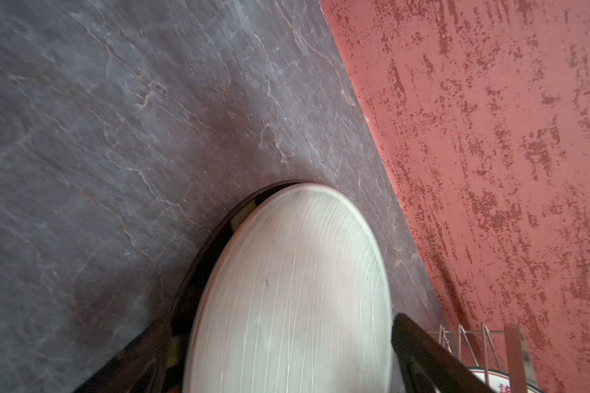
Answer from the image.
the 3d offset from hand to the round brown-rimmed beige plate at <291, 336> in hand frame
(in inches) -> 0.3 in right, 2.8 in down, 1.7 in forward
